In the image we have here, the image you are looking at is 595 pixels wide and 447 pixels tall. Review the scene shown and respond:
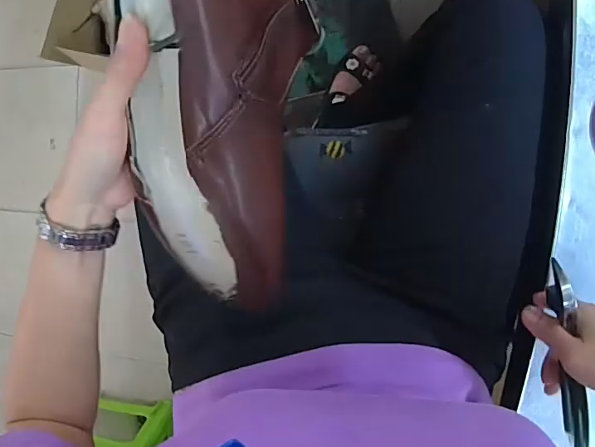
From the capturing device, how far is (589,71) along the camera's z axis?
1.280ft

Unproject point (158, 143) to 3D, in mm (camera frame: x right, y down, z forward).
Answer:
(-78, -44, 274)

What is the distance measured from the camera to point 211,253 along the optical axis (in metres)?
0.305

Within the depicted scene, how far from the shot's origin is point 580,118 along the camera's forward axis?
1.313 feet

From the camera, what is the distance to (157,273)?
492 mm

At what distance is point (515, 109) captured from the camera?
432mm

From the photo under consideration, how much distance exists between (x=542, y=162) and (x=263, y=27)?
0.959 ft

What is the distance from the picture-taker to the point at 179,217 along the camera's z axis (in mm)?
302

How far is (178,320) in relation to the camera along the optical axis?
46.7 centimetres

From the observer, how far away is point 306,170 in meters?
0.529

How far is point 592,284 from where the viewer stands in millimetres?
427

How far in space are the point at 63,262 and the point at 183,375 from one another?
19.3 cm

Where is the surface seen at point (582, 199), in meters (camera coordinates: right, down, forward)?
(0.260, -0.021, 0.414)

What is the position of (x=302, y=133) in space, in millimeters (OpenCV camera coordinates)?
(5, -94, 530)
